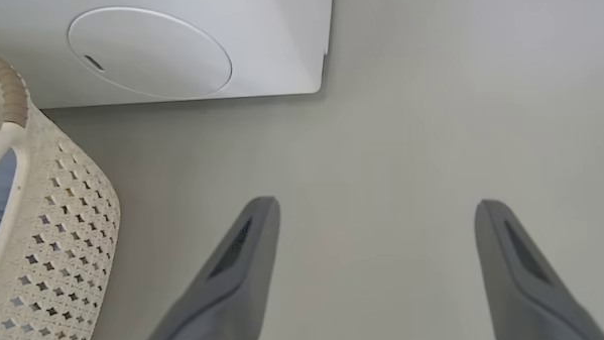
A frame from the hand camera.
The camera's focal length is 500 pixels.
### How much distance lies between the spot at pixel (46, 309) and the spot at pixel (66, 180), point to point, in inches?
The distance is about 3.0 inches.

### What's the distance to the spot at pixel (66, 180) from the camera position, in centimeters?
32.3 centimeters.

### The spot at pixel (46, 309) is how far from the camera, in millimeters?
Around 310 millimeters.

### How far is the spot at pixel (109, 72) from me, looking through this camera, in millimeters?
It's roughly 374 millimeters from the lens.

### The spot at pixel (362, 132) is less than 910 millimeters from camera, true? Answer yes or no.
yes

